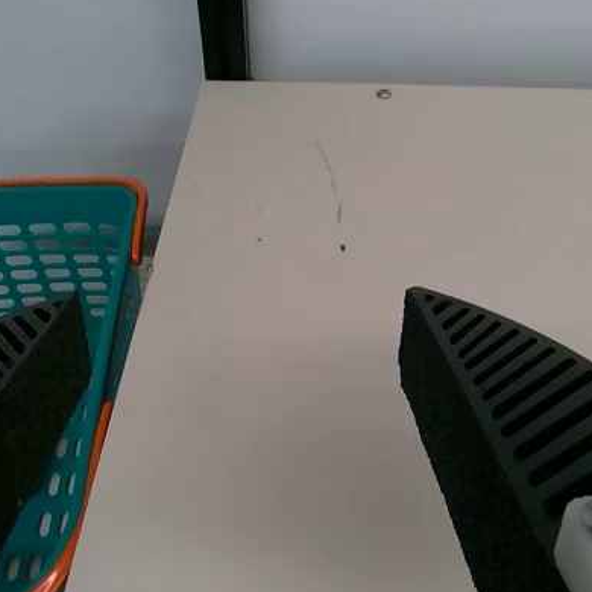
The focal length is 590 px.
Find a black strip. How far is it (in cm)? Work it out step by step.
Pixel: (223, 8)
Opposite edges: (199, 13), (245, 10)
Size in pixels = √((245 − 199)² + (13 − 10)²) = 46 px
Physical size ≈ 4.0 cm
Distance from the camera = focal length × physical size ÷ size in pixels = 590 × 4.0 ÷ 46 = 51.3 cm
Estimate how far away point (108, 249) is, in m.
0.581
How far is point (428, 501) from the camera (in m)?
0.292
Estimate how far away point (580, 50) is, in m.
0.563
